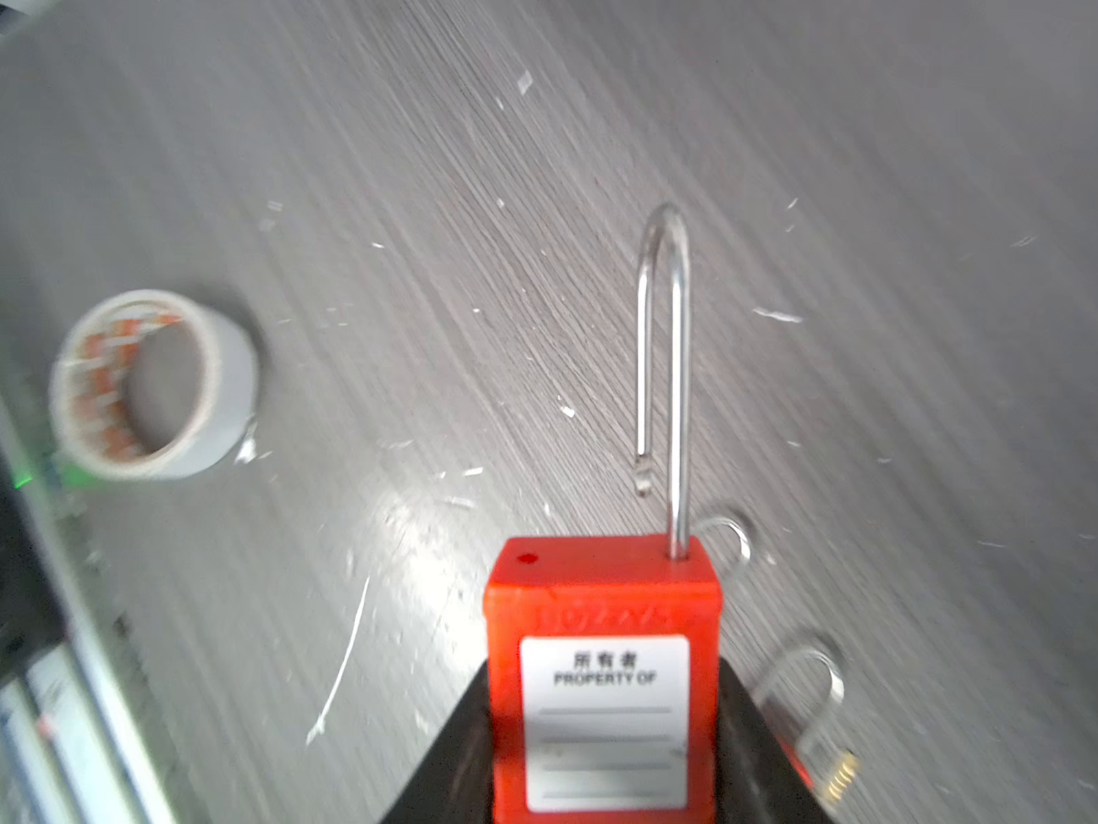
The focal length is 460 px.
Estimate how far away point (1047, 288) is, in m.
0.228
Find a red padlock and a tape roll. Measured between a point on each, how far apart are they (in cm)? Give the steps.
Red padlock: at (604, 610), depth: about 7.3 cm
Tape roll: at (92, 421), depth: about 24.7 cm
Offset across the image: about 27.5 cm
Depth offset = 24.7 - 7.3 = 17.4 cm
Straight-line distance = sqrt(offset across the image^2 + depth offset^2) = sqrt(27.5^2 + 17.4^2) = 32.5 cm
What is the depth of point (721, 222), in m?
0.246
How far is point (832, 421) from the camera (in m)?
0.230
